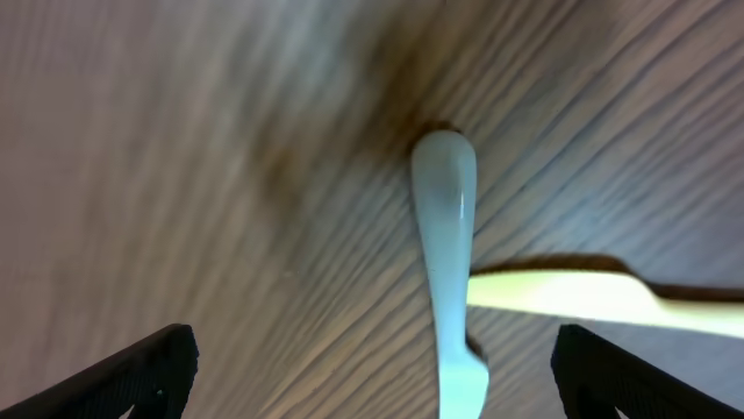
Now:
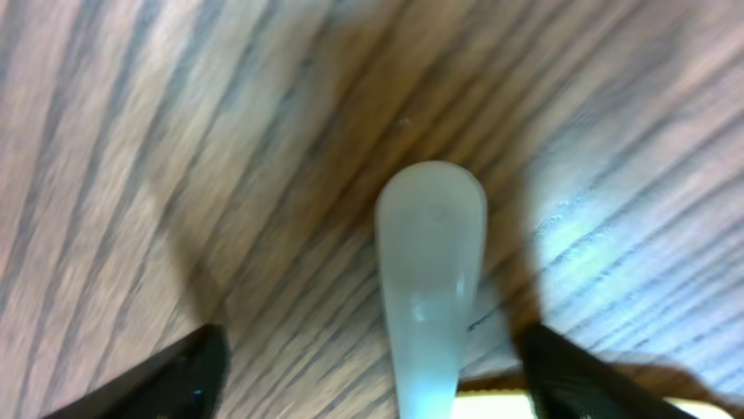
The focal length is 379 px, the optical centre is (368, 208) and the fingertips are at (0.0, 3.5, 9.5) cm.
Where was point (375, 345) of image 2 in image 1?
[411, 251]
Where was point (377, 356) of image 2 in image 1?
[412, 260]
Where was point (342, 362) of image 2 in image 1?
[386, 267]
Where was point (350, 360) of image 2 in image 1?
[392, 265]
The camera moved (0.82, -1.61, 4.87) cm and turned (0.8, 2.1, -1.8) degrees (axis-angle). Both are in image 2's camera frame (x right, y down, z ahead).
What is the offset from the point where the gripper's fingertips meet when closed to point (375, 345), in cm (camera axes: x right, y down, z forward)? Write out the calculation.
Same point in image 1: (411, 251)
Lens distortion: small
With the camera's turn undone = (411, 251) rotated by (-0.8, -2.1, 1.8) degrees = (396, 257)
Parallax in y = 257 − 345 = -88 px
Pixels from centre = 257 − 208 = 49 px
Depth = (focal length × move down − pixels from centre × move ahead) ÷ parallax = (379 × (-1.61) − 49 × 4.87) ÷ (-88) = (-610.19 − 238.63) ÷ (-88) = -848.82 ÷ (-88) = 9.6 cm
Right of the camera = (x − centre x) × depth ÷ focal length = (375 − 368) × 9.6 ÷ 379 = 0.2 cm
Down from the camera = (y − centre y) × depth ÷ focal length = (345 − 208) × 9.6 ÷ 379 = 3.5 cm
From the fingertips = (right, down, depth) − fingertips = (0.2, 3.5, 9.6) − (0.0, 3.5, 9.5) = (0.2, 0.0, 0.1) cm
Between the fingers? yes
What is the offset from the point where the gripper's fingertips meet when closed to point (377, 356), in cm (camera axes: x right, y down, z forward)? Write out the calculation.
Same point in image 1: (412, 260)
Lens distortion: small
With the camera's turn undone = (412, 260) rotated by (-0.8, -2.1, 1.8) degrees = (396, 266)
Parallax in y = 266 − 356 = -90 px
Pixels from centre = 266 − 208 = 58 px
Depth = (focal length × move down − pixels from centre × move ahead) ÷ parallax = (379 × (-1.61) − 58 × 4.87) ÷ (-90) = (-610.19 − 282.46) ÷ (-90) = -892.65 ÷ (-90) = 9.9 cm
Right of the camera = (x − centre x) × depth ÷ focal length = (377 − 368) × 9.9 ÷ 379 = 0.2 cm
Down from the camera = (y − centre y) × depth ÷ focal length = (356 − 208) × 9.9 ÷ 379 = 3.9 cm
From the fingertips = (right, down, depth) − fingertips = (0.2, 3.9, 9.9) − (0.0, 3.5, 9.5) = (0.2, 0.4, 0.4) cm
Between the fingers? yes
